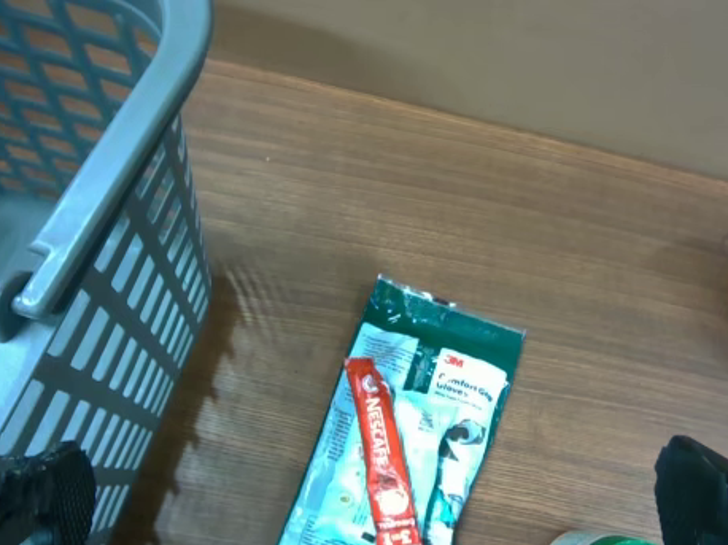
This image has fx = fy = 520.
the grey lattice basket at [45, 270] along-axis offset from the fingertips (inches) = 2.6
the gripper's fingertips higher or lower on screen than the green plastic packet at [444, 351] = lower
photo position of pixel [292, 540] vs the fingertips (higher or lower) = lower
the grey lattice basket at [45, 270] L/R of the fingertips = left
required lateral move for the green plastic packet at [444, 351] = right
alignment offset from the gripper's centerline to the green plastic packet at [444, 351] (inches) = 1.8 right and 6.6 down
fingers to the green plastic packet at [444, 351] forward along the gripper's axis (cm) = 29.4
